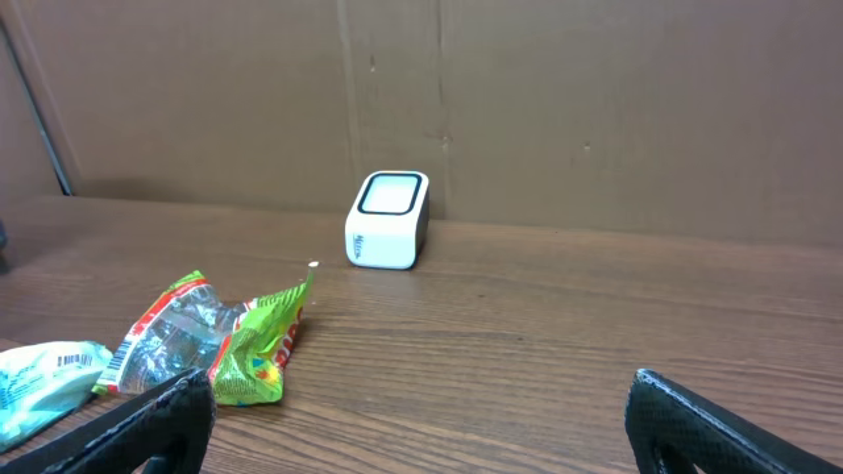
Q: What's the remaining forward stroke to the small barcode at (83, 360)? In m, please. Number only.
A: 0.199
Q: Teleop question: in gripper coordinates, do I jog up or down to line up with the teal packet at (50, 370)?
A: down
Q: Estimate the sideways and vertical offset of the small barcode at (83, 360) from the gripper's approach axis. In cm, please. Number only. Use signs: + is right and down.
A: [-27.5, 16.6]
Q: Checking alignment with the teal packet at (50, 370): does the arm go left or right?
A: left
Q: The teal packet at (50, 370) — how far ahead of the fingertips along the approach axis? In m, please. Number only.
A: 0.184
